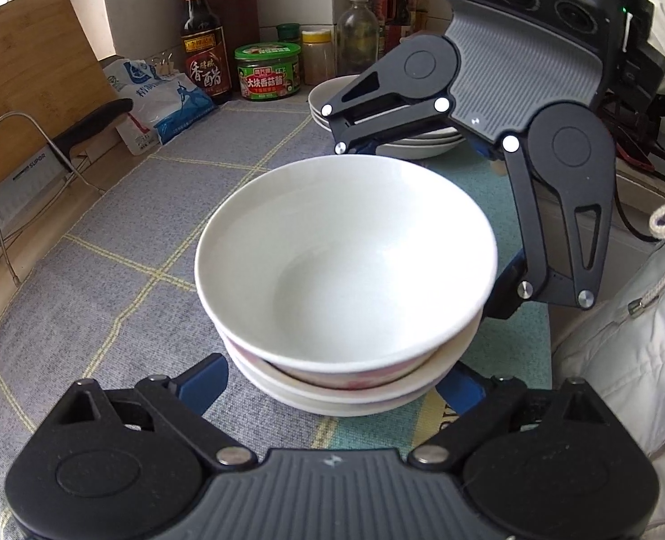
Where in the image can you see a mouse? not found
Locate a grey mat and estimate the distance from the camera (inches). 125,227, 10.4 inches
From where this photo was taken, how far away is the spot at 536,403? 3.4 inches
Locate any plates with one point. 321,93
